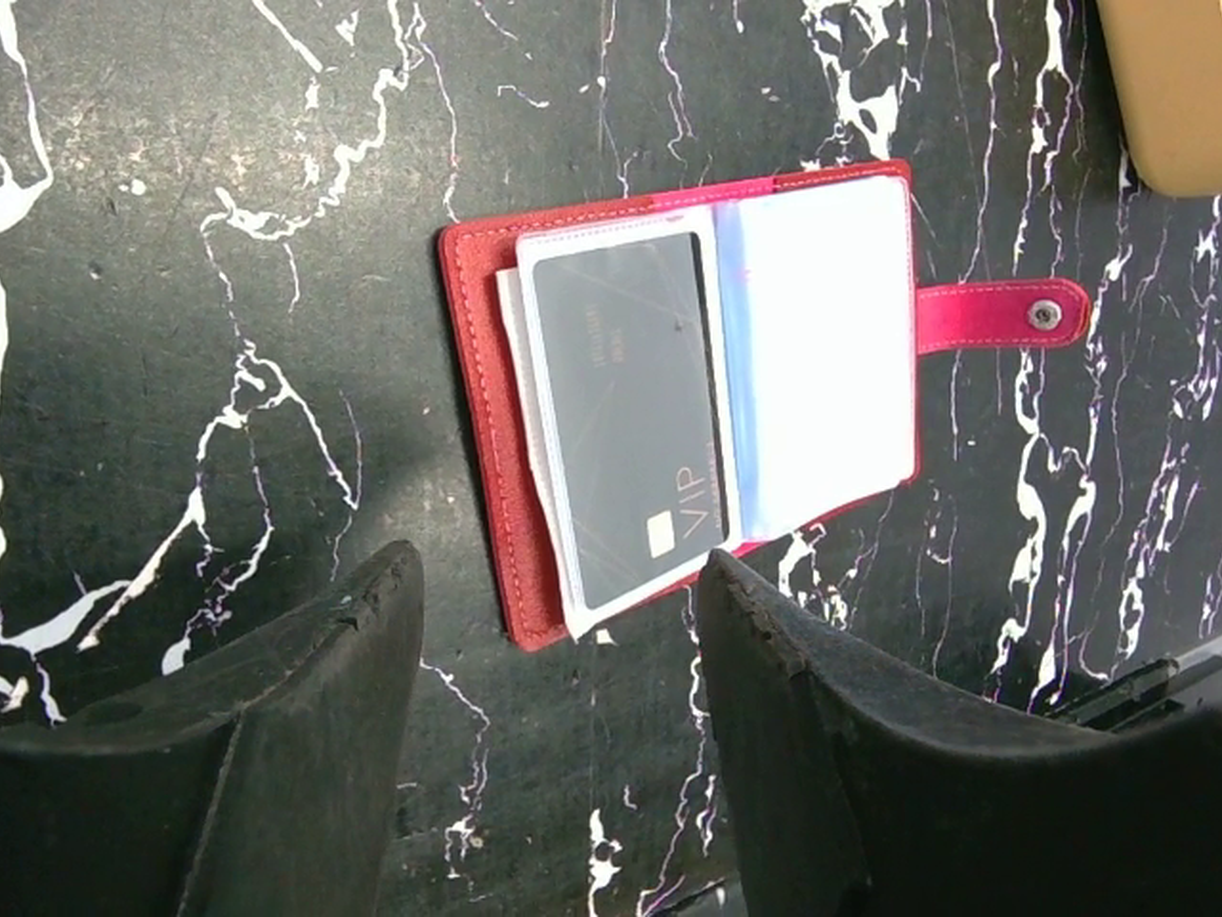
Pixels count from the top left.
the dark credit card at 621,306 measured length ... 85 mm
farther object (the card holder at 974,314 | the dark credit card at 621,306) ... the card holder
